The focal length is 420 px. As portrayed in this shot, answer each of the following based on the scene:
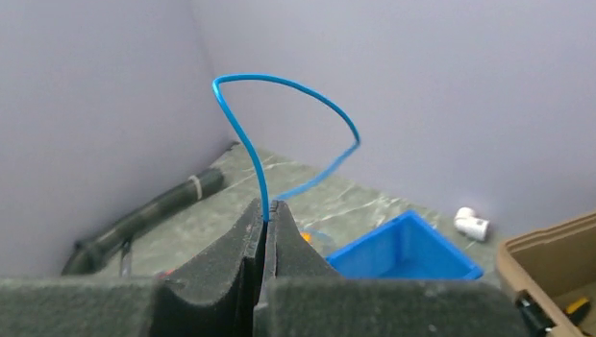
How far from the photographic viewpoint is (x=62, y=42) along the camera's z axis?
708 millimetres

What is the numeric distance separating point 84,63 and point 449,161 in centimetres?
69.4

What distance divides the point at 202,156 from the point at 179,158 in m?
0.079

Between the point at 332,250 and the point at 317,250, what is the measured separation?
2.8 cm

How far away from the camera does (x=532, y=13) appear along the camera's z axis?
547 mm

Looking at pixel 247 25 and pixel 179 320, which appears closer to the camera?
pixel 179 320

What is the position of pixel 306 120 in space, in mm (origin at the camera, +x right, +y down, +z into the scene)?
(18, -107, 922)

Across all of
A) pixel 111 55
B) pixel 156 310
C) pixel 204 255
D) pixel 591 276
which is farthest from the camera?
pixel 111 55

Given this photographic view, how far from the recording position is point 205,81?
1.011 metres

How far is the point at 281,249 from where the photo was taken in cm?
9.4

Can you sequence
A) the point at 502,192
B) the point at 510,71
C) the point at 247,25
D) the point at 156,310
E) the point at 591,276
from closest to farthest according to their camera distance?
the point at 156,310 < the point at 510,71 < the point at 591,276 < the point at 502,192 < the point at 247,25

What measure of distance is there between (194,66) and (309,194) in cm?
40.2

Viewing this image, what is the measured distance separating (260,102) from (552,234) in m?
0.643

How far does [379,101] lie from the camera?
0.775 meters

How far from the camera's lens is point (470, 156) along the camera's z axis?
72.8 centimetres

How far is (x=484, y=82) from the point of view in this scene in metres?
0.639

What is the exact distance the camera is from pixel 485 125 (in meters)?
0.678

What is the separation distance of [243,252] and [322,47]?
2.400 feet

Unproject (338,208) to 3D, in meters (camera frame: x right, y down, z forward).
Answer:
(0.085, 0.084, 0.877)

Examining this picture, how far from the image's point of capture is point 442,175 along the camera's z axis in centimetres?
78.8

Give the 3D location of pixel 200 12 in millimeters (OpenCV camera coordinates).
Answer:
(-220, -350, 918)

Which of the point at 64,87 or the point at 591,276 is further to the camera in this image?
the point at 64,87

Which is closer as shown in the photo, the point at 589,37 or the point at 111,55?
the point at 589,37
